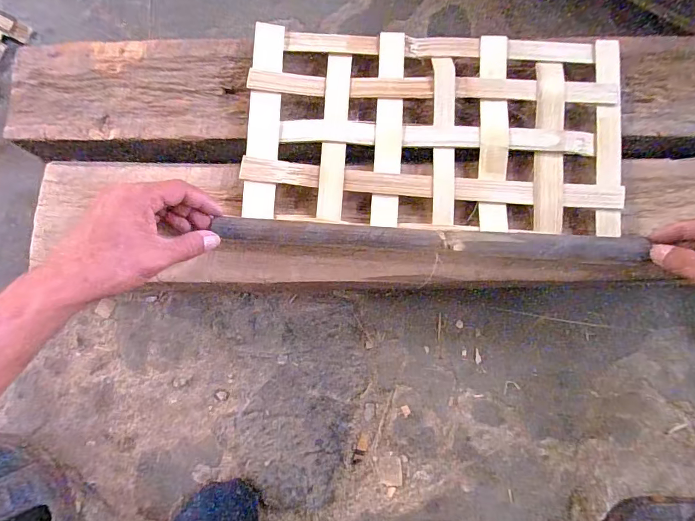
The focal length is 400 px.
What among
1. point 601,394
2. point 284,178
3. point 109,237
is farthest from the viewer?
point 601,394

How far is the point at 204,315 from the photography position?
0.419m

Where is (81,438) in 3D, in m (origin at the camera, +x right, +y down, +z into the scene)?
(-0.267, 0.179, 0.404)

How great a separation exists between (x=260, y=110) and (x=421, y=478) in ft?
1.290

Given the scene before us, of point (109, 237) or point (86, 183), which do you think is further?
point (86, 183)

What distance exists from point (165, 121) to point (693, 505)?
63.1 cm

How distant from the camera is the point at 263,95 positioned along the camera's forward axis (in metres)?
0.386

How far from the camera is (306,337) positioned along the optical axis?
414 mm

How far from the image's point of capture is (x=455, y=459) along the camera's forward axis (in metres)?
0.398

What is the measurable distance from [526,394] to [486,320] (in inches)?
3.30

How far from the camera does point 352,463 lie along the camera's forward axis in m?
0.405

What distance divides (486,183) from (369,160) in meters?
0.113

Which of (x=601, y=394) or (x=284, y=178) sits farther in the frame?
(x=601, y=394)

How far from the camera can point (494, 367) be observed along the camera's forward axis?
410 millimetres

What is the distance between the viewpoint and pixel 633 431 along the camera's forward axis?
1.324ft

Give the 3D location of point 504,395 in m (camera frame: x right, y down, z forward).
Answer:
(0.158, 0.137, 0.407)

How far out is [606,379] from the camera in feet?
1.347

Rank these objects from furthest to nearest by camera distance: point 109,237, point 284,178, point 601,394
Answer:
point 601,394 → point 284,178 → point 109,237

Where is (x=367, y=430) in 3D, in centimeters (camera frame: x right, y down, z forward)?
(2.0, 17.4, 41.1)

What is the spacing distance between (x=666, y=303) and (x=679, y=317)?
0.021 meters

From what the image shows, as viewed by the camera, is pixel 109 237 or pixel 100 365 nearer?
pixel 109 237

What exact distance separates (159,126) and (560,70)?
0.396m

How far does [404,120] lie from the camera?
391 millimetres
